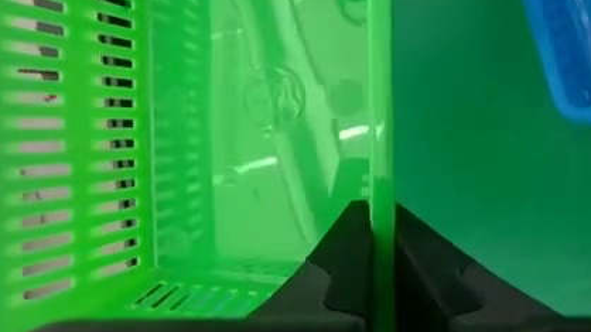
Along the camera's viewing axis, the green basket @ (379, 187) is 0.086 m out.
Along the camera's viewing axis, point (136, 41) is 0.177 m out.
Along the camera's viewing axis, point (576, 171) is 0.193 m out.
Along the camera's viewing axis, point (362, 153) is 0.158 m out.
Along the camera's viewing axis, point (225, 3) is 0.172 m out.
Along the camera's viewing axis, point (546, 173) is 0.201 m out.
